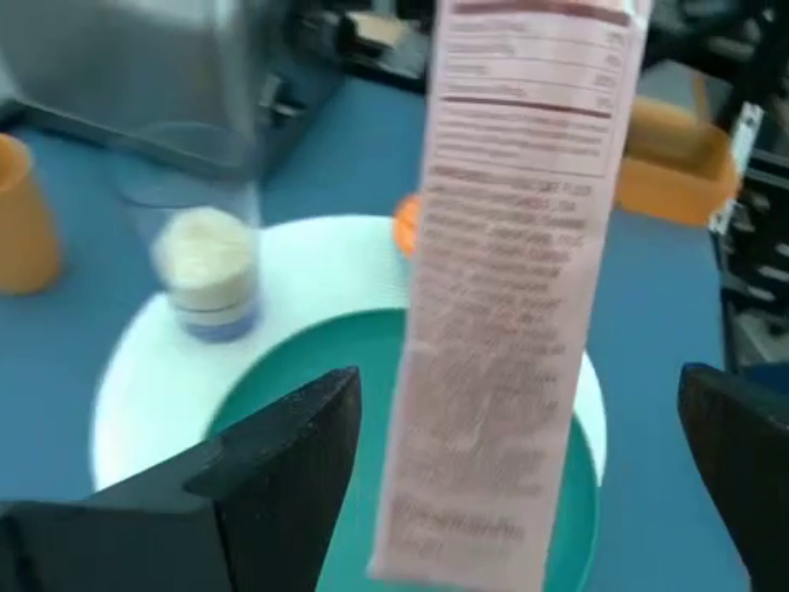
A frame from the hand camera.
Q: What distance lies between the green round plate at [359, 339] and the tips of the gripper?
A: ~32.7 centimetres
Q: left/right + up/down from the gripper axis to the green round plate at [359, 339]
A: 9.7 centimetres to the left / 11.7 centimetres down
